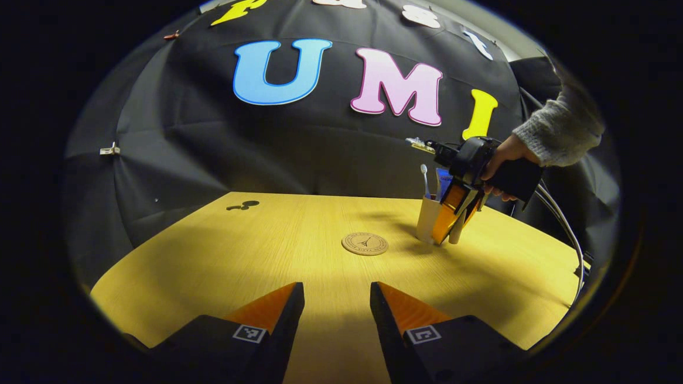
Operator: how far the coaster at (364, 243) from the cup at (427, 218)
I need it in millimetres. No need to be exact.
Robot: 153 millimeters
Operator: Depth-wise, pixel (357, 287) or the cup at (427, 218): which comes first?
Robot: Pixel (357, 287)
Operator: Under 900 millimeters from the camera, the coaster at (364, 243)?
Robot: Yes
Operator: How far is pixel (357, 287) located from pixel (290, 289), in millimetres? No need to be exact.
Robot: 146 millimeters
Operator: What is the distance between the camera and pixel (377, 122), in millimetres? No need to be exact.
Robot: 581 millimeters
